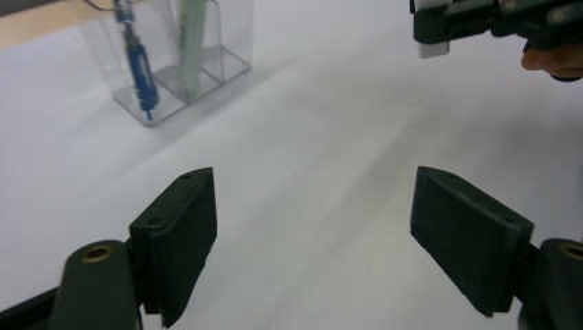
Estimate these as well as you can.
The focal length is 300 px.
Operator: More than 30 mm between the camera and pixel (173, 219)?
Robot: yep
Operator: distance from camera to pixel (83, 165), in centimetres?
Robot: 22.3
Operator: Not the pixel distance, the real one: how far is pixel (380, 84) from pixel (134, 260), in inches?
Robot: 12.2
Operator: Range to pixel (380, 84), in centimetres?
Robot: 32.5
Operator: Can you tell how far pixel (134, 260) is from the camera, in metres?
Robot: 0.067
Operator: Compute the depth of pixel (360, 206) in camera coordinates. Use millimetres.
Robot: 232
